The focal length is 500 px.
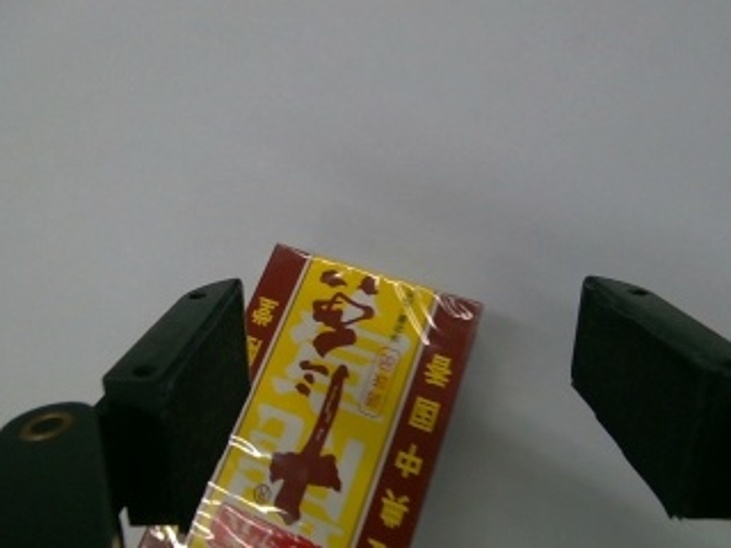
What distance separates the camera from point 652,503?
0.13m

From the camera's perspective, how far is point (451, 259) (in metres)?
0.16

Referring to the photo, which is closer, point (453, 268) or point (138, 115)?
point (453, 268)

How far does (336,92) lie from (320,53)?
2.2 cm

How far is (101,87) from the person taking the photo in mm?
211

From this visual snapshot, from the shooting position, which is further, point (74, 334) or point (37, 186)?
point (37, 186)

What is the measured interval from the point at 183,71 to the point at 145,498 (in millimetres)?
188

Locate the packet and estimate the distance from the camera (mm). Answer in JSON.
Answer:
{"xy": [336, 421], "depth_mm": 123}

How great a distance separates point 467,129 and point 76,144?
15.6 cm

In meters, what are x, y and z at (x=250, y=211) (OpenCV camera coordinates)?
(-0.041, -0.023, 0.179)

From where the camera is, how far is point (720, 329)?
14.4 cm

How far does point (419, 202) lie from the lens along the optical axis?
17.2 centimetres

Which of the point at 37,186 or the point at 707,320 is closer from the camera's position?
the point at 707,320

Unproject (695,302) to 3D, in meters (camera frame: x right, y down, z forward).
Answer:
(0.100, 0.009, 0.148)

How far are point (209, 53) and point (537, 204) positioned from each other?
0.491 feet

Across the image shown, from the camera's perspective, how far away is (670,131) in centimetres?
17.0

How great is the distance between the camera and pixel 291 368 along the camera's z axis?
0.425 ft

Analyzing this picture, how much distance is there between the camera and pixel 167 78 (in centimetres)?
20.8
